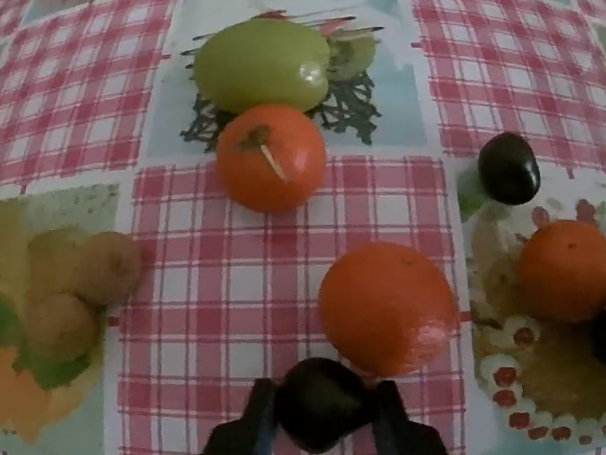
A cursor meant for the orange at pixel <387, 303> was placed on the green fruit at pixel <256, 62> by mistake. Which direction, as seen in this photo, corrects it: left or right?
right

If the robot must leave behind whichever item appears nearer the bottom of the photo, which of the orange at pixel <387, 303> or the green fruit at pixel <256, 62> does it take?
the green fruit

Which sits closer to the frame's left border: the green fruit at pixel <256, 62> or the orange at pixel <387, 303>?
the green fruit

